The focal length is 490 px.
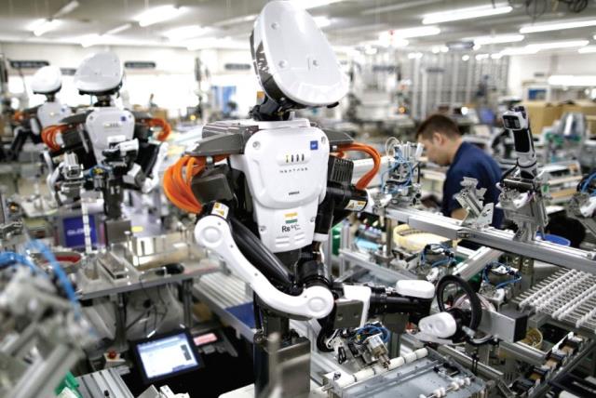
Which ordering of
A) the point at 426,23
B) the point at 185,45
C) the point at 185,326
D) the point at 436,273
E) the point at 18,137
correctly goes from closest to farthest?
the point at 436,273
the point at 185,326
the point at 18,137
the point at 426,23
the point at 185,45

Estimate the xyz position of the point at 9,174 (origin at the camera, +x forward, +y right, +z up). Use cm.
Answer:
(748, -439, 38)

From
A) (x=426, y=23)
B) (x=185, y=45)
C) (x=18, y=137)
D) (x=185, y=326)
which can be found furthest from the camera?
(x=185, y=45)

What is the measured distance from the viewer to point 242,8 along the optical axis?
9.43 m

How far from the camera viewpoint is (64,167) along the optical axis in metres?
3.65

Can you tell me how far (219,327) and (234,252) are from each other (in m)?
2.22

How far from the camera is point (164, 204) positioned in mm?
6199

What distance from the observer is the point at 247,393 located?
215 centimetres

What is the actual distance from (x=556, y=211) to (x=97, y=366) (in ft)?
14.1

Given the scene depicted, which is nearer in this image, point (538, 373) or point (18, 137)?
point (538, 373)

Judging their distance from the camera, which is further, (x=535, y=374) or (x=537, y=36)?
(x=537, y=36)

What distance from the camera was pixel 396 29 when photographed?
12.4m

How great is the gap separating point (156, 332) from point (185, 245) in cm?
74

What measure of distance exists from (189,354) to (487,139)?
21.0 ft

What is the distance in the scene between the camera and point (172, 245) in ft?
13.4

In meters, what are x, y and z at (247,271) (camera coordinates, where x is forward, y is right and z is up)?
(1.87, -0.19, -0.28)

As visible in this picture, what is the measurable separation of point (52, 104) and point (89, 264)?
3.22 meters

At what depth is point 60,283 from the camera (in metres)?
1.07

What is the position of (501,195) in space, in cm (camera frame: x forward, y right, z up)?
(216, 90, 1)

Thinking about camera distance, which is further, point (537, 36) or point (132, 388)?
point (537, 36)

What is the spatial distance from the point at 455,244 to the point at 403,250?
1.02 ft

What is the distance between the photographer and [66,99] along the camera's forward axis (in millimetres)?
7328

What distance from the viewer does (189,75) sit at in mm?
17625
